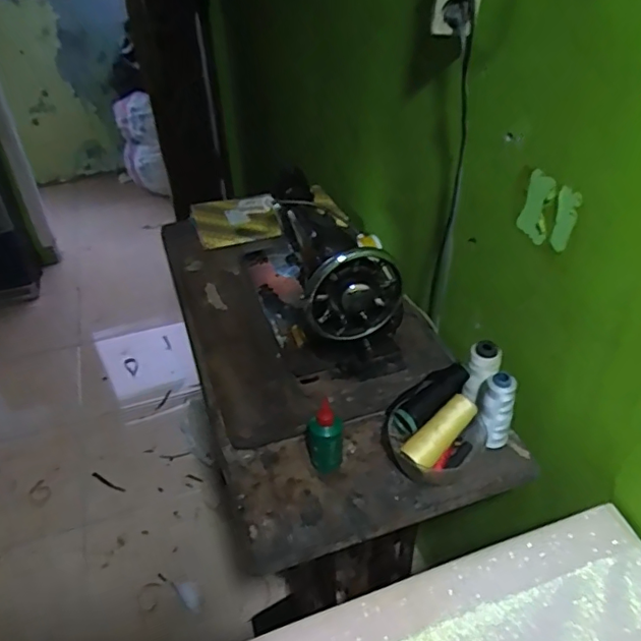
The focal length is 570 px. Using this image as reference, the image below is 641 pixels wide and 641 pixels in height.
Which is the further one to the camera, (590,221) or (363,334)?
(363,334)

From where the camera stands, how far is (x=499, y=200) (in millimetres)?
774

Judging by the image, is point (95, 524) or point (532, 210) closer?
point (532, 210)

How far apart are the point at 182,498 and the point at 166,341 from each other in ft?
2.247

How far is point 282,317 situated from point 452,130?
39.5cm

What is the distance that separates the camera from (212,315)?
3.240 ft

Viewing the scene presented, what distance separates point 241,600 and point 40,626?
46.5cm

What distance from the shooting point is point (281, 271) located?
107.0cm

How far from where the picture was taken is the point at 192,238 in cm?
119.6

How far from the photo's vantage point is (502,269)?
0.807 m

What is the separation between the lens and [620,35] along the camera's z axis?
535 millimetres

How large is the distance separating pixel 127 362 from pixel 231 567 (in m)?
0.913

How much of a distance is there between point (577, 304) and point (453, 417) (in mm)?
201

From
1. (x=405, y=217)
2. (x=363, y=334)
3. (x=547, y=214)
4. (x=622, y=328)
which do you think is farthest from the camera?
(x=405, y=217)

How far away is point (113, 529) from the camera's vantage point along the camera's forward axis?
1494 mm

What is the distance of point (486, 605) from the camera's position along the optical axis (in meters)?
0.585

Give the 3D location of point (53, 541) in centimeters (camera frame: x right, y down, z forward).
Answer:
(-68.6, 56.9, 145.9)

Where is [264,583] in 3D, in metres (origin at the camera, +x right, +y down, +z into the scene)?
(-0.135, 0.629, 1.347)

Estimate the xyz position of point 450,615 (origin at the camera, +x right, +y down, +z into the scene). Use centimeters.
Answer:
(13.4, 30.5, 57.9)

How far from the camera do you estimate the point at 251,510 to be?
2.283ft

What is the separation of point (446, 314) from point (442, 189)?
0.671ft

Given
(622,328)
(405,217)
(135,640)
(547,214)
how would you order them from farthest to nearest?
(135,640) → (405,217) → (547,214) → (622,328)

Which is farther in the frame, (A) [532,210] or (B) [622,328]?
(A) [532,210]
